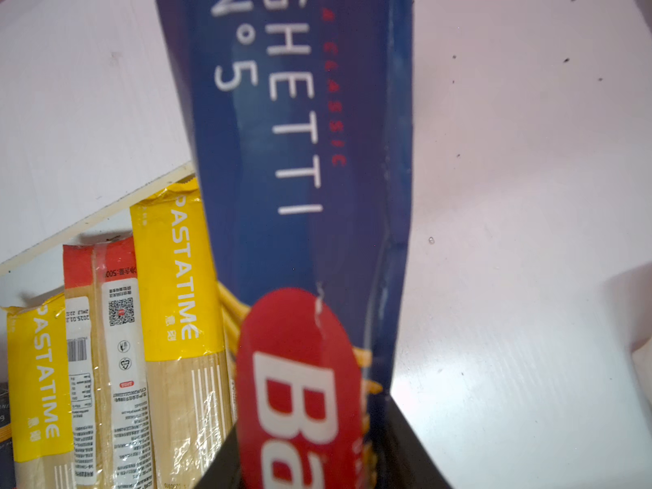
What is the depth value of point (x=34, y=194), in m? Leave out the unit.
0.231
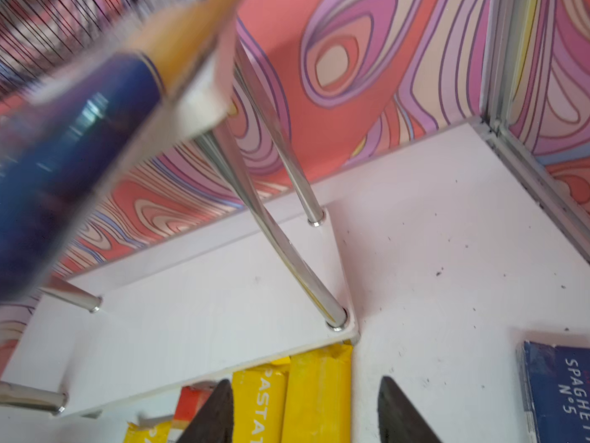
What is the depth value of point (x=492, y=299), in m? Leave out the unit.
0.344
